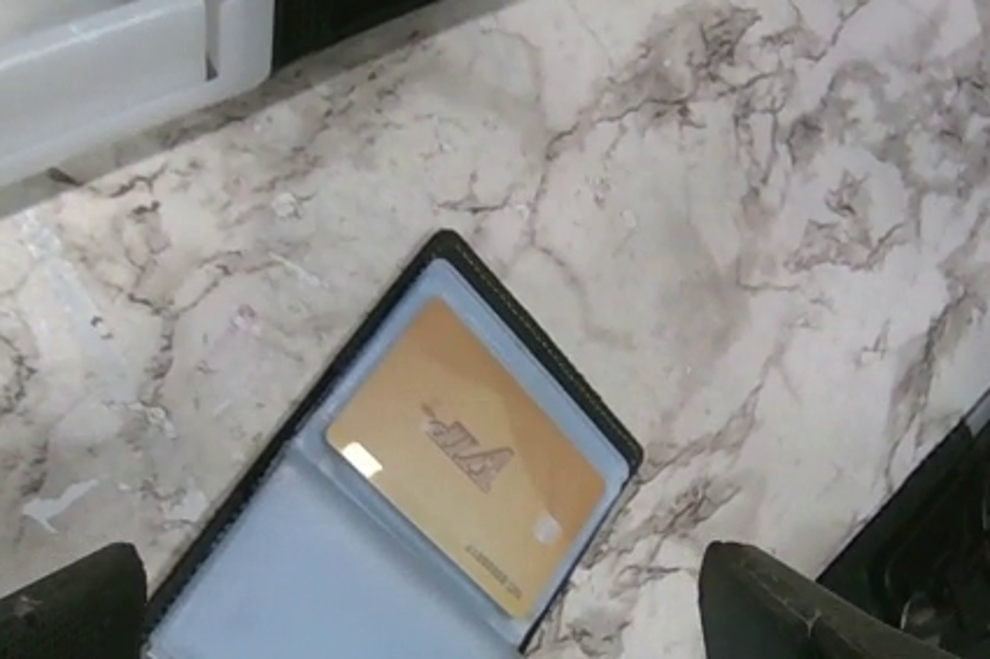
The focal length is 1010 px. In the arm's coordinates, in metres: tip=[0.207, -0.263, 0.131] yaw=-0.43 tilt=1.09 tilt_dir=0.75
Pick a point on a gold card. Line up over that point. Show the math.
Gold card: at (443, 431)
Where the gripper would land: (145, 550)
Gap right in the image ≈ 0.082 m
Gap up in the image ≈ 0.033 m
Image right, in the arm's axes = (cos(yaw), sin(yaw)) = (cos(-0.43), sin(-0.43)) = (0.909, -0.417)
Image up, in the arm's axes = (-sin(yaw), cos(yaw)) = (0.417, 0.909)
Move = gap right * image right + gap up * image up = 0.082 * (0.909, -0.417) + 0.033 * (0.417, 0.909) = (0.088, -0.004) m
Target = tip + move = (0.207, -0.263) + (0.088, -0.004) = (0.295, -0.267) m
Length of the move = sqrt(0.088^2 + (-0.004)^2) = 0.088 m
Lined up before the move (within 0.02 m)? 0.088 >= 0.02, so no
